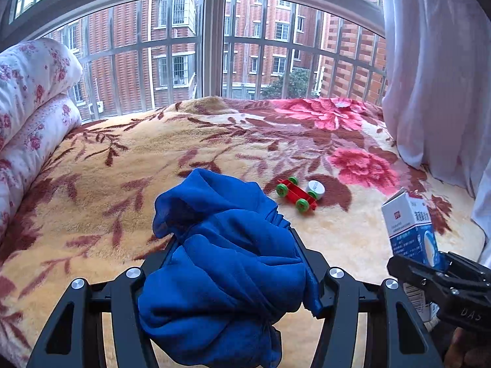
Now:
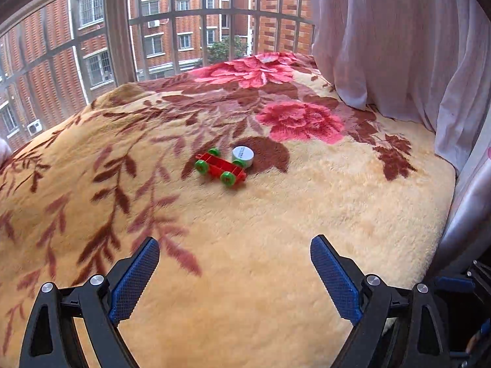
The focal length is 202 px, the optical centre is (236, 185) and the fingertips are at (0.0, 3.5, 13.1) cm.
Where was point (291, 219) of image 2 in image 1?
[347, 249]
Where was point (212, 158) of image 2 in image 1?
[291, 185]
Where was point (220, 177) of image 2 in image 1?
[295, 202]
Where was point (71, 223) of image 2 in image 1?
[148, 205]
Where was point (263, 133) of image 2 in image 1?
[333, 174]
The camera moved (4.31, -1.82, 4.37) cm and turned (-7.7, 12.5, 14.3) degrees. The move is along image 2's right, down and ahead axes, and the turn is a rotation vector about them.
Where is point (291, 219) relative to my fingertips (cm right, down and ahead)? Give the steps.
Match in image 1: (347, 249)
Lens distortion: too large to triangulate
Depth by eye ≈ 21.4 cm
Right of the camera ≈ 6.0 cm
Down from the camera ≈ 3.7 cm
Offset = (right, down, depth) − fingertips = (6.0, 3.7, 21.4) − (0.0, 3.5, 13.1) = (6.0, 0.2, 8.3) cm
Would closing now pinch that exact spot? no
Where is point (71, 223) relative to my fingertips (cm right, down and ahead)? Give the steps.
Match in image 1: (148, 205)
Lens distortion: too large to triangulate
Depth by eye ≈ 19.5 cm
Right of the camera ≈ -21.5 cm
Down from the camera ≈ 5.0 cm
Offset = (right, down, depth) − fingertips = (-21.5, 5.0, 19.5) − (0.0, 3.5, 13.1) = (-21.5, 1.5, 6.4) cm
Would closing now pinch that exact spot? no
